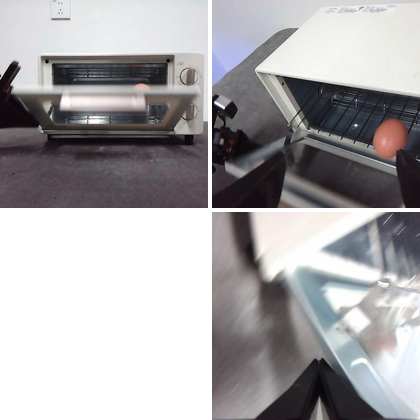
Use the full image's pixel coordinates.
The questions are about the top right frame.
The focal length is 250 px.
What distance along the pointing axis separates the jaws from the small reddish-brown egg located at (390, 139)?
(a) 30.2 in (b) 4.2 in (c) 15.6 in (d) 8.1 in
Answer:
d
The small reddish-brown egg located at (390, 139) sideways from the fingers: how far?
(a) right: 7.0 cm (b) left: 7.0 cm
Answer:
a
